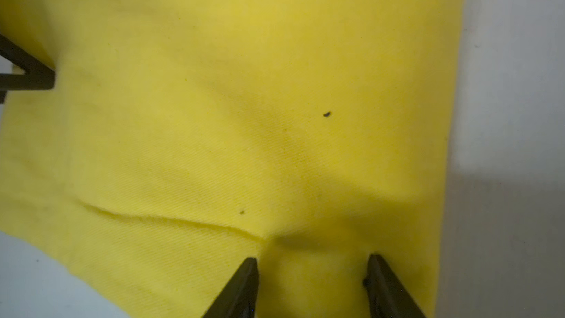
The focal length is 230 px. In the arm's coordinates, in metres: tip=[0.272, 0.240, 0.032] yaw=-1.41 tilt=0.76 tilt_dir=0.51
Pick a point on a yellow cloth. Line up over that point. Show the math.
Yellow cloth: at (180, 163)
Going straight down, the gripper lands at: (315, 266)
Gap right in the image ≈ -0.063 m
Gap up in the image ≈ 0.044 m
Image right, in the arm's axes = (cos(yaw), sin(yaw)) = (cos(-1.41), sin(-1.41)) = (0.160, -0.987)
Image up, in the arm's axes = (-sin(yaw), cos(yaw)) = (0.987, 0.160)
Move = gap right · image right + gap up · image up = -0.063 · (0.160, -0.987) + 0.044 · (0.987, 0.160) = (0.033, 0.069) m
New position = tip + move = (0.272, 0.240) + (0.033, 0.069) = (0.305, 0.309) m
Distance to move = √(0.033² + 0.069²) = 0.076 m
Lined up already (within 0.02 m)? 0.076 ≥ 0.02, so no
